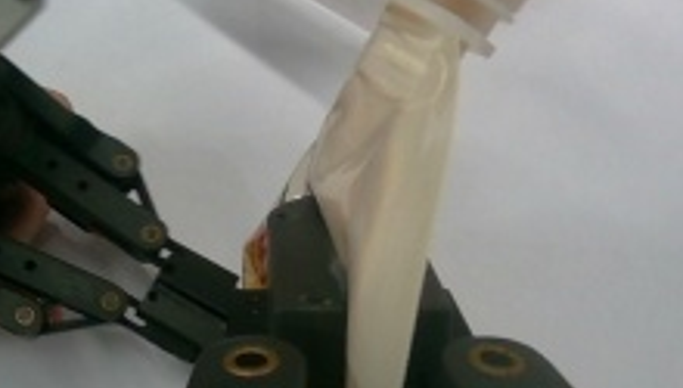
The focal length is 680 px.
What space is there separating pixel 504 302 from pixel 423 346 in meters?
0.118

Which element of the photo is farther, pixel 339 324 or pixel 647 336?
pixel 647 336

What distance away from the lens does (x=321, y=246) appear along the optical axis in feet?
0.300

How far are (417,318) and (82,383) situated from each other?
18.0 cm

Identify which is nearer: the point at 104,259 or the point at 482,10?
the point at 482,10

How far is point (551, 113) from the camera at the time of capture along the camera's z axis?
8.74 inches

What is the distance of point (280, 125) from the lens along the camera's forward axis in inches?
10.21

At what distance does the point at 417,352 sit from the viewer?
7.9cm

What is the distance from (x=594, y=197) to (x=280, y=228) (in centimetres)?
13.2

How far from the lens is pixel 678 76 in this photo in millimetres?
215

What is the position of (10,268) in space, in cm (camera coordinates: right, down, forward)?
(-9.0, 2.0, 17.4)

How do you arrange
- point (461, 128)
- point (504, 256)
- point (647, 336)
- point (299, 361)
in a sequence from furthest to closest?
point (461, 128), point (504, 256), point (647, 336), point (299, 361)

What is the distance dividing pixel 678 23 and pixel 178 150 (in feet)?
0.596

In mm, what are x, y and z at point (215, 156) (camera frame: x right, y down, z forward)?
(-50, -15, 262)

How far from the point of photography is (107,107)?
30.3 cm

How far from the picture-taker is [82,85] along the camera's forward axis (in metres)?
0.321

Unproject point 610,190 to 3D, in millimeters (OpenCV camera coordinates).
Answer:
(76, -1, 200)

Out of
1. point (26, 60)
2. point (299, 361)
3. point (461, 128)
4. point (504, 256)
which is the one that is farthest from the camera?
point (26, 60)

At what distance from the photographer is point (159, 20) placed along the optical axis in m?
0.328

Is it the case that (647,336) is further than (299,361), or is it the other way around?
(647,336)

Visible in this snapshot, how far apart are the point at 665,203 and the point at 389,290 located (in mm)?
141

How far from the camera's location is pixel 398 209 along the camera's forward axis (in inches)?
3.24

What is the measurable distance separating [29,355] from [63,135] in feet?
0.322
